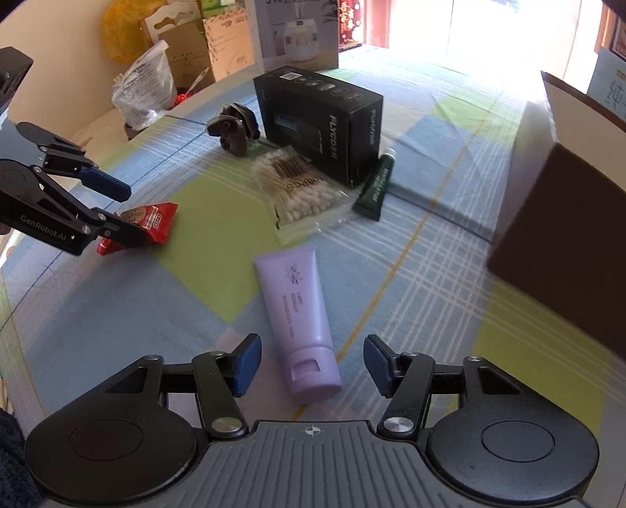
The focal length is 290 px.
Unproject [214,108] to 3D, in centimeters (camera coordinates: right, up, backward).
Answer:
(-14.3, 23.6, -36.3)

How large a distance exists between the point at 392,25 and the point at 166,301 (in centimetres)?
147.7

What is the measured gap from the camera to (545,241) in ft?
0.475

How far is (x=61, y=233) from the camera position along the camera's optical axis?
5.06 inches

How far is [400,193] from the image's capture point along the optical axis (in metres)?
0.248

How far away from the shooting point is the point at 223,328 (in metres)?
0.186

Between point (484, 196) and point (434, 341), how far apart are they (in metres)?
0.162

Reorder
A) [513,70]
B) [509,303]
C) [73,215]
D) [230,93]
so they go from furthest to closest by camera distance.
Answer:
[513,70], [230,93], [509,303], [73,215]

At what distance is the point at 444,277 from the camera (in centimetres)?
20.1

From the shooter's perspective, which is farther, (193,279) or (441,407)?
(193,279)

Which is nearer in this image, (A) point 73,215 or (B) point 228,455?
(B) point 228,455

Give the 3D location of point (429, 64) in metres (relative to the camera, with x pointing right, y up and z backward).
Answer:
(0.239, 0.421, -0.452)

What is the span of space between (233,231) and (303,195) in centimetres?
6.4

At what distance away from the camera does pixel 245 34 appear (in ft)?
3.049

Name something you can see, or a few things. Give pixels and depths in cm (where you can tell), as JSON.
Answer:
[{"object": "lilac tube", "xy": [299, 317], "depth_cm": 16.2}, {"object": "dark green tube", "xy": [374, 188], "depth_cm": 23.8}, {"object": "dark wall", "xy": [563, 242]}]

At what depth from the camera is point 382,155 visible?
0.255 m

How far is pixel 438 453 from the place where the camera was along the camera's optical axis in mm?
46
